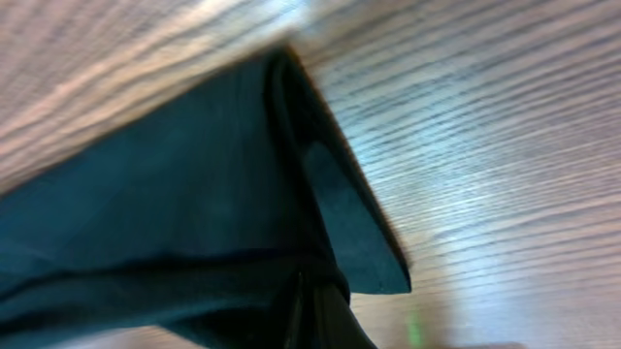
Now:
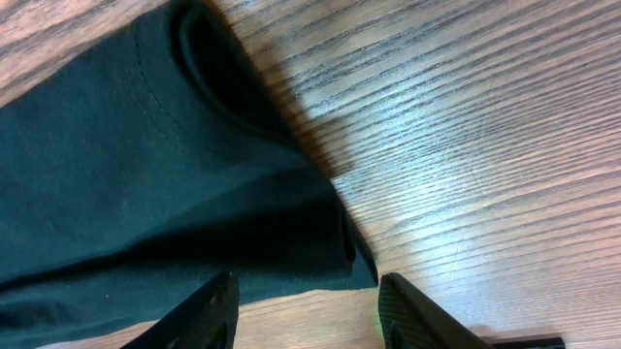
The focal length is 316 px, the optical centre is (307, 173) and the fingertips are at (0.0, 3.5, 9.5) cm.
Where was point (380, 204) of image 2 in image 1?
[423, 215]
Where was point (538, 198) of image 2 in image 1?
[572, 217]
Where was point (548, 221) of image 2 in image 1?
[583, 240]
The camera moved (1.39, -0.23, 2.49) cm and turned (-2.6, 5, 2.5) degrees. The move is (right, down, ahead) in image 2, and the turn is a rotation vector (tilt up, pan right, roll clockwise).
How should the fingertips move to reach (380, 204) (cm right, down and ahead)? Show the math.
Same point in image 1: (423, 215)
Lens distortion: small
Corrected for the turn = (423, 215) rotated by (2.6, -5, -2.5) degrees = (394, 195)
Disparity in x = 394 - 380 = 14 px
Pixels from centre = 394 - 307 = 87 px
Depth = (focal length × move right - pixels from centre × move ahead) / disparity = (316 × 1.39 - 87 × 2.49) / 14 = (439.24 - 216.63) / 14 = 222.61 / 14 = 15.9 cm
Right of the camera = (x - centre x) × depth / focal length = (380 - 307) × 15.9 / 316 = 3.7 cm
Down from the camera = (y - centre y) × depth / focal length = (204 - 173) × 15.9 / 316 = 1.6 cm
Offset = (right, down, depth) - fingertips = (3.7, 1.6, 15.9) - (0.0, 3.5, 9.5) = (3.7, -1.9, 6.4) cm
Would the fingertips close on that exact spot? no
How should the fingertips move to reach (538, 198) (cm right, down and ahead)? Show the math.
Same point in image 1: (572, 217)
Lens distortion: small, but the shift is too small to rely on once the turn is undone
Depth by eye ≈ 14.9 cm
Right of the camera = (x - centre x) × depth / focal length = (538 - 307) × 14.9 / 316 = 10.9 cm
Down from the camera = (y - centre y) × depth / focal length = (198 - 173) × 14.9 / 316 = 1.2 cm
Offset = (right, down, depth) - fingertips = (10.9, 1.2, 14.9) - (0.0, 3.5, 9.5) = (10.9, -2.3, 5.4) cm
Would the fingertips close on that exact spot? no
